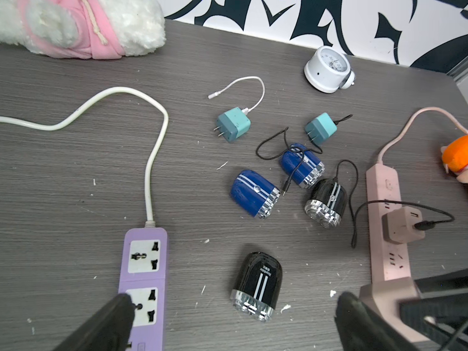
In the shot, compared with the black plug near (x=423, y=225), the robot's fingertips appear lower.
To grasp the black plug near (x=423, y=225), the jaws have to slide right.
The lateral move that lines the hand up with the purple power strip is 10.1 cm left.
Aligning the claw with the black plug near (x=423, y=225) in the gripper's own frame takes 25.8 cm right and 8.7 cm down.
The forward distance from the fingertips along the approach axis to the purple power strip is 13.0 cm.
